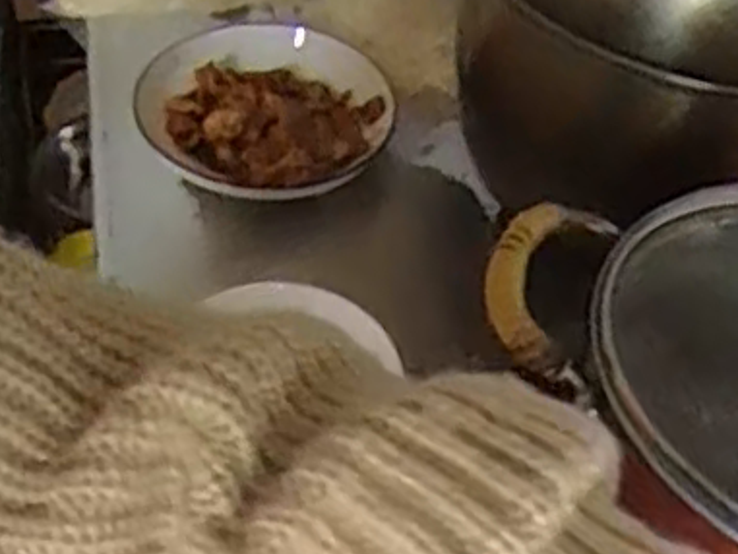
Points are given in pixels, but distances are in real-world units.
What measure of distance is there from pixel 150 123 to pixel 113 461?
2.007 feet

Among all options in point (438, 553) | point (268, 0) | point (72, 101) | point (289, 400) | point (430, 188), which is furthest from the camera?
point (72, 101)

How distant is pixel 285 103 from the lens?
769 mm

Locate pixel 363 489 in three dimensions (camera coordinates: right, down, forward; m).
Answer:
(-0.001, 0.033, 0.177)

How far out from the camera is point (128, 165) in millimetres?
846

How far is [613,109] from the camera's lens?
2.308 feet

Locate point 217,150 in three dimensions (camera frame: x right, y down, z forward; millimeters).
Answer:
(-98, -82, 728)

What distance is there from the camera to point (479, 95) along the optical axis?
2.504ft

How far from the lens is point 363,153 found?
746 millimetres

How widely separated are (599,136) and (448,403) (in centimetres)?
56.0

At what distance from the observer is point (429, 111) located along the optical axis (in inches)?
31.17

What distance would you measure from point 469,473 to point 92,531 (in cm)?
5.9

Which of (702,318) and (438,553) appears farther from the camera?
(702,318)

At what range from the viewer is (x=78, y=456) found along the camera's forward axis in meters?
0.177

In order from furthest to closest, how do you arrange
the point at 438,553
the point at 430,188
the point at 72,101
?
the point at 72,101 → the point at 430,188 → the point at 438,553

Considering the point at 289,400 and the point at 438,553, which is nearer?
the point at 438,553

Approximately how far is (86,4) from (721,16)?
0.493m

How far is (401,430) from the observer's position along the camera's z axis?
185mm

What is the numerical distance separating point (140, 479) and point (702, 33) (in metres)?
0.506

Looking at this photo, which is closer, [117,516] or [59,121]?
[117,516]

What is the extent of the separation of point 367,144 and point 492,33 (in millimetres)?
110

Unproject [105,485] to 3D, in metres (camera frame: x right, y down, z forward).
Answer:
(-0.041, 0.032, 0.175)

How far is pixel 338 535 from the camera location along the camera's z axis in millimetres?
175
